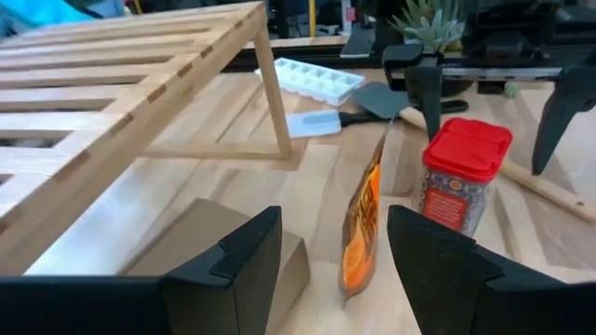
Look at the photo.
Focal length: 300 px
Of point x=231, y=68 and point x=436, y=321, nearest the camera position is point x=436, y=321.
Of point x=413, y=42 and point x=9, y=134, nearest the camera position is point x=9, y=134.
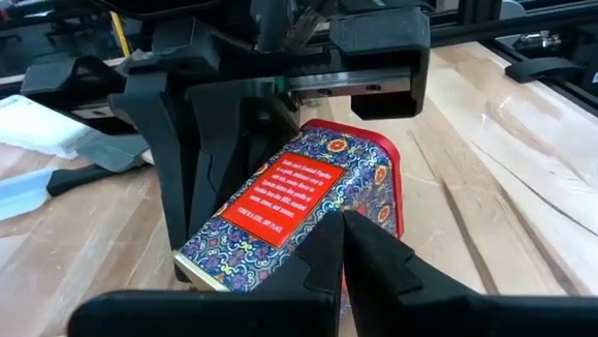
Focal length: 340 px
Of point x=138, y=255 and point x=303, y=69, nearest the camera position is point x=303, y=69.
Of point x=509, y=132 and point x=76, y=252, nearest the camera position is point x=76, y=252.
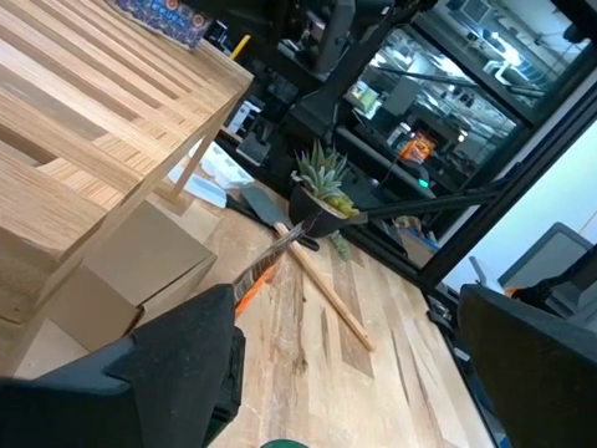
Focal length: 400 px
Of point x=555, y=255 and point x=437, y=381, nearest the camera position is point x=437, y=381.
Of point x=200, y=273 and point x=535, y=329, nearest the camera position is point x=535, y=329.
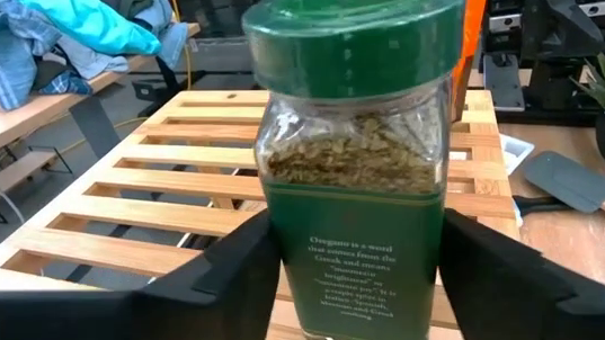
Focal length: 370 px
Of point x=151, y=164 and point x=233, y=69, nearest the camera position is point x=151, y=164.
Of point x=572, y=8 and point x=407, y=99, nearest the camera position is point x=407, y=99.
